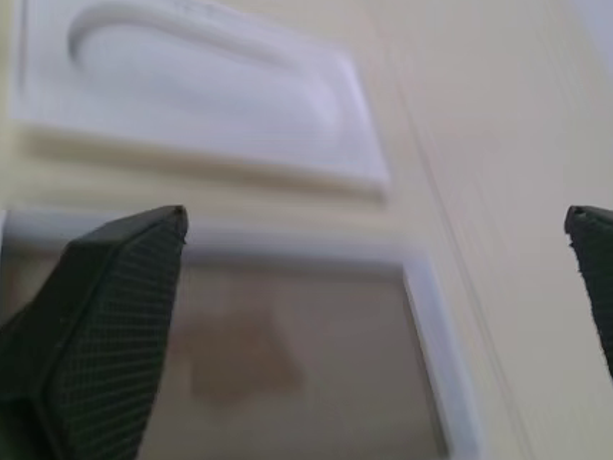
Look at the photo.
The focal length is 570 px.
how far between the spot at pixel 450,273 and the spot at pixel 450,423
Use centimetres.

7.4

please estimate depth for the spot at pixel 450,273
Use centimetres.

28.1

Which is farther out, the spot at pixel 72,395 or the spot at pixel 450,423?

spot at pixel 450,423

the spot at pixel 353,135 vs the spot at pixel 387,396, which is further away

spot at pixel 353,135

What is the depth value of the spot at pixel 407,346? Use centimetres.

24.4

